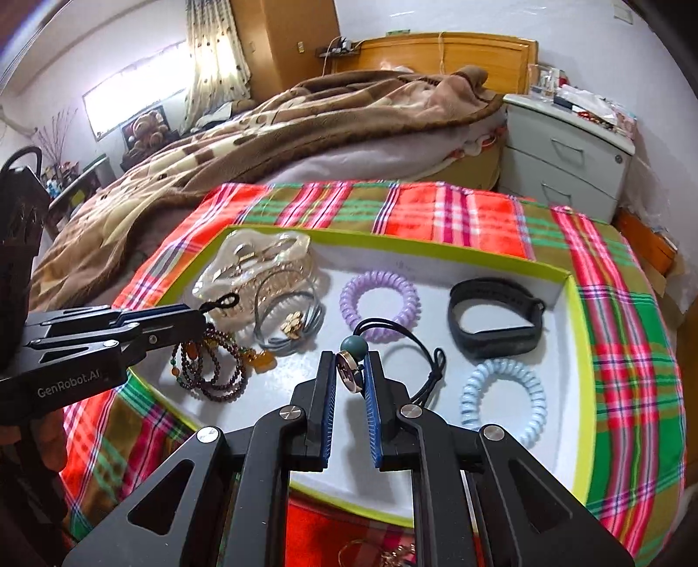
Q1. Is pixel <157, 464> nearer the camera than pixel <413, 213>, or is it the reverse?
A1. pixel <157, 464>

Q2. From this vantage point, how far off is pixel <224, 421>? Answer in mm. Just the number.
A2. 134

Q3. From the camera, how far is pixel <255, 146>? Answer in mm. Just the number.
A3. 450

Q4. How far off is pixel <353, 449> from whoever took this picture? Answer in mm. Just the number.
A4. 118

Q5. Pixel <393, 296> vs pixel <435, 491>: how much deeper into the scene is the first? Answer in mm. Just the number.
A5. 133

